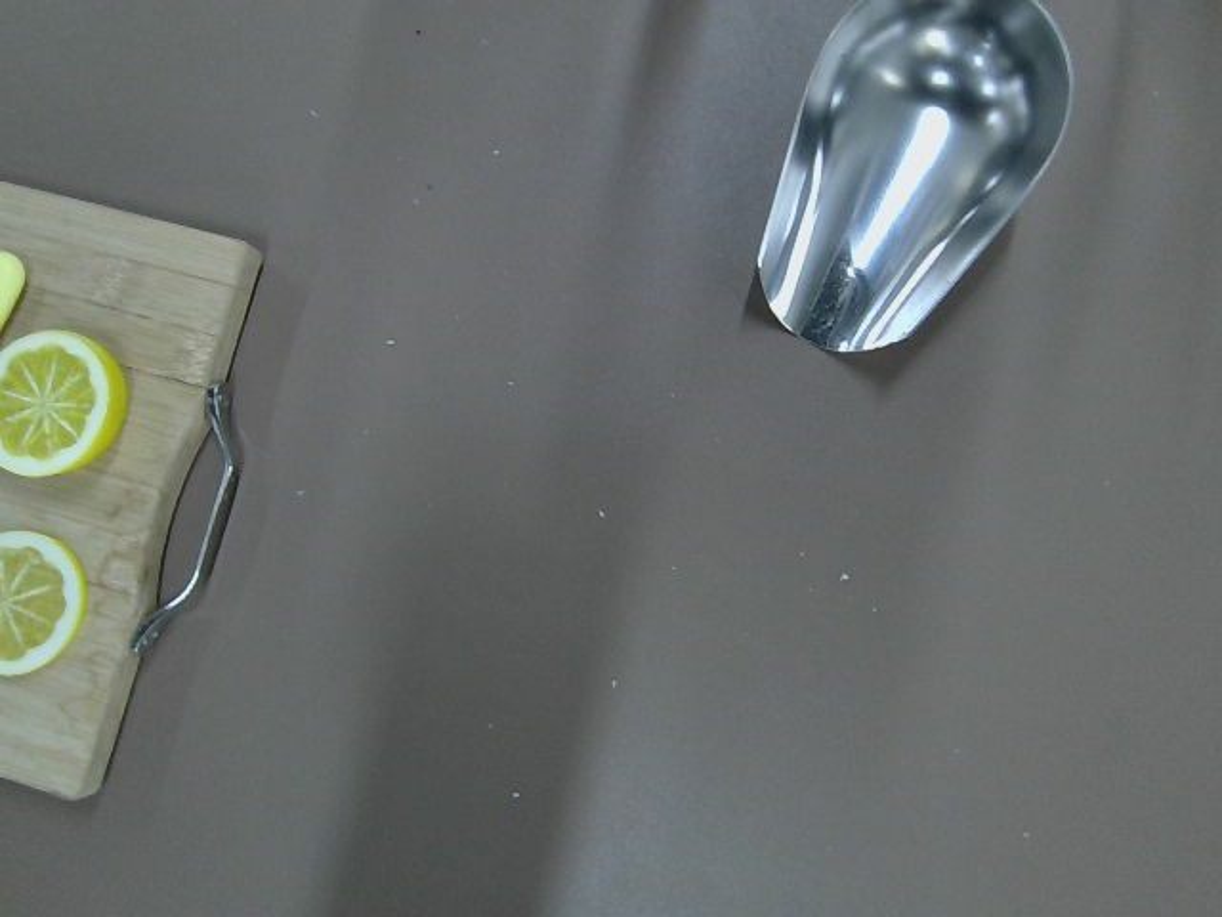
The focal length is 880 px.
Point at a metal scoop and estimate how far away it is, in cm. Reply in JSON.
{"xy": [915, 161], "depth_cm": 36.2}
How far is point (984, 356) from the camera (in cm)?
36.9
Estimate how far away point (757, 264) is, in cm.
37.8
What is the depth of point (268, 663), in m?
0.372
